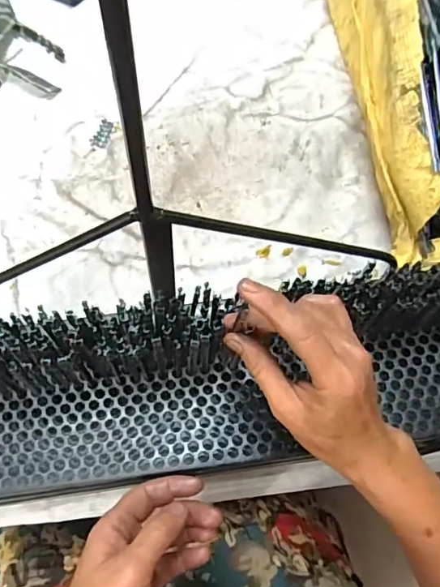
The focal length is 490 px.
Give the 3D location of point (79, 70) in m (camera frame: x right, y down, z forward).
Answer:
(-0.184, -0.289, 0.642)

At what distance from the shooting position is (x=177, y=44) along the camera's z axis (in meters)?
0.670

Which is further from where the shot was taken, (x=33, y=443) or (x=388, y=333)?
(x=388, y=333)

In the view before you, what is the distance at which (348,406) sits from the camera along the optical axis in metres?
0.295

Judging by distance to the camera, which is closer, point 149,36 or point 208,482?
point 208,482

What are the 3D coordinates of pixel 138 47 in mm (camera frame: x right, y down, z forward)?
(-110, -327, 663)

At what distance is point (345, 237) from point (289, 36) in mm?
299

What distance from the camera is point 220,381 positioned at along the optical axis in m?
0.408

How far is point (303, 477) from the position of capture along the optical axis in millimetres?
463

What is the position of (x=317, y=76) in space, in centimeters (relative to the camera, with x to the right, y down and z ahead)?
(12.4, -28.1, 66.2)

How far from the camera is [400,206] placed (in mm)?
502

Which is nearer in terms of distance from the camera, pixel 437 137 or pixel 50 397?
pixel 50 397

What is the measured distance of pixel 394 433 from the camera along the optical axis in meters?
0.333

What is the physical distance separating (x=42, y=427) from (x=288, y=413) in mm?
200

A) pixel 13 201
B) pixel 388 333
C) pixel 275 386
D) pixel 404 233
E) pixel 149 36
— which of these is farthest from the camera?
pixel 149 36

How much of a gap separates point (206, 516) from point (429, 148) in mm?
369

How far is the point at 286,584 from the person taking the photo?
1.460 ft

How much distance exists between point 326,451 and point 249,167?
1.240ft

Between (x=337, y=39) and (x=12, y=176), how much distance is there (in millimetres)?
459

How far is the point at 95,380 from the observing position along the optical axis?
39.9 centimetres

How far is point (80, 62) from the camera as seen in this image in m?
0.649

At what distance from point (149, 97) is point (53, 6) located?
0.700 ft

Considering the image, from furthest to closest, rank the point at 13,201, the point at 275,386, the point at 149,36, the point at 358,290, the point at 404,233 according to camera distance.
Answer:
the point at 149,36
the point at 13,201
the point at 404,233
the point at 358,290
the point at 275,386
